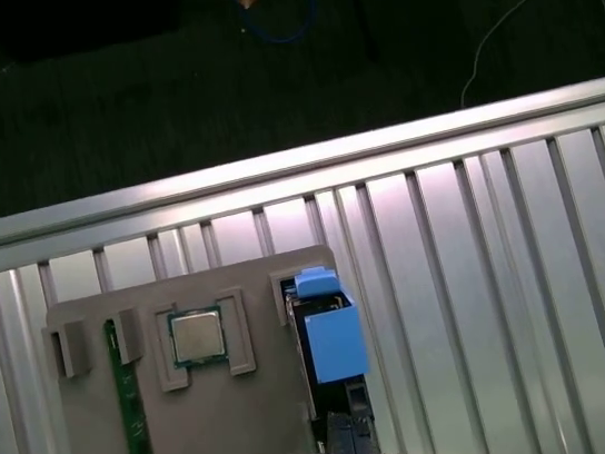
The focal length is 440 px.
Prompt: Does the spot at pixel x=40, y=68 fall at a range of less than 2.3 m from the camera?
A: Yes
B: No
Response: A

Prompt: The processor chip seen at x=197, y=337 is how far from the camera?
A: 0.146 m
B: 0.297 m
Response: B

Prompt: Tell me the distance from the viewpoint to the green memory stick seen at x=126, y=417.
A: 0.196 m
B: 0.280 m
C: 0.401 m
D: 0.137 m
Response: B

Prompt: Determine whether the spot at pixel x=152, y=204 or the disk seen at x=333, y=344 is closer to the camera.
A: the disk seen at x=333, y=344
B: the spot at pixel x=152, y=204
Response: A

